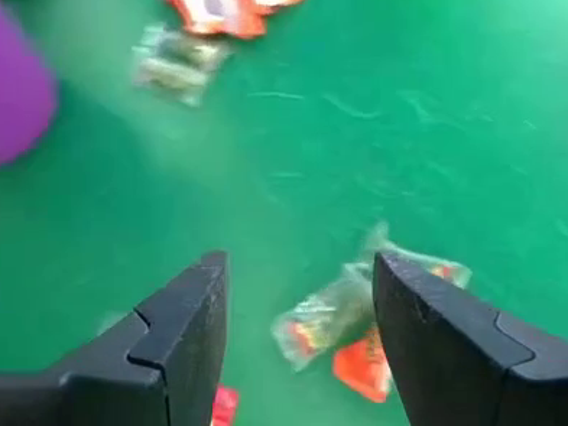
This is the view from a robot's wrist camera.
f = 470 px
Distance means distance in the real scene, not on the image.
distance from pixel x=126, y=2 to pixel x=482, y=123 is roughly 33.7 centimeters
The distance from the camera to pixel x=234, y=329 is 33.7 centimeters.
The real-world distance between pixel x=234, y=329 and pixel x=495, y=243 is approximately 19.1 centimeters.
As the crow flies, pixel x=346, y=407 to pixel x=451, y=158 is 19.1 centimeters.
